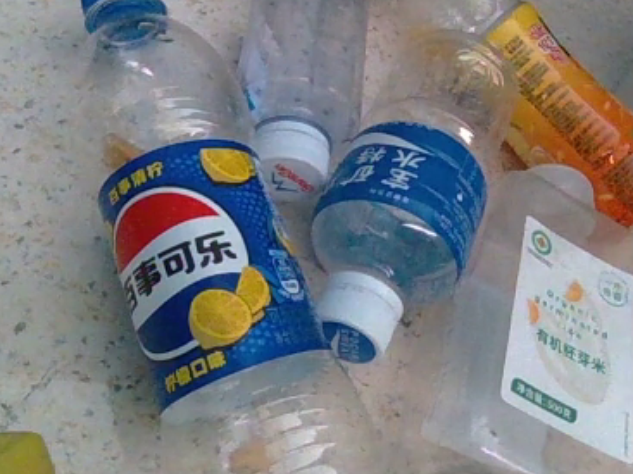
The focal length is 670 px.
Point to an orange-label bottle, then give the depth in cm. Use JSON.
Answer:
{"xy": [580, 114], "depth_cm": 32.9}

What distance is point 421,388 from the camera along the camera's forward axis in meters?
0.28

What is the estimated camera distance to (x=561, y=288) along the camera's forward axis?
0.27 m

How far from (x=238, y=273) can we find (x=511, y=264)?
11.9 centimetres

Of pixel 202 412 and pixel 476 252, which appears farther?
pixel 476 252

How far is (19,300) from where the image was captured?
0.23 meters

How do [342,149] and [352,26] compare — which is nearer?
[342,149]

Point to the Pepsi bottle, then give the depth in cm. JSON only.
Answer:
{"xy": [192, 278], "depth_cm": 20.1}

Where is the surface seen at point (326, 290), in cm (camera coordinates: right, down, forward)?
(0.4, 1.9, 24.0)

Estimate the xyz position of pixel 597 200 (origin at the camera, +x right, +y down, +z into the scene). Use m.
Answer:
(0.143, -0.018, 0.330)

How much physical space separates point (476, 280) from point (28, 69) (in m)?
0.20

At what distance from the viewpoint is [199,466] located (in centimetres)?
19.7

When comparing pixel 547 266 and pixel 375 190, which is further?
pixel 547 266

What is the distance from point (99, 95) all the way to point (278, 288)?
102 millimetres

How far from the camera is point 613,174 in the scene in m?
0.33

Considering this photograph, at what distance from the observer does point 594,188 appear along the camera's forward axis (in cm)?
33.0

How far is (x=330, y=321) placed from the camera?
9.14 inches

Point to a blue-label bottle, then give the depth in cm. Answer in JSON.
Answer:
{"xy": [399, 200], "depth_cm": 24.1}

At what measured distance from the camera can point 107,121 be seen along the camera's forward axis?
243 millimetres

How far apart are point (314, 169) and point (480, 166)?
2.67 inches
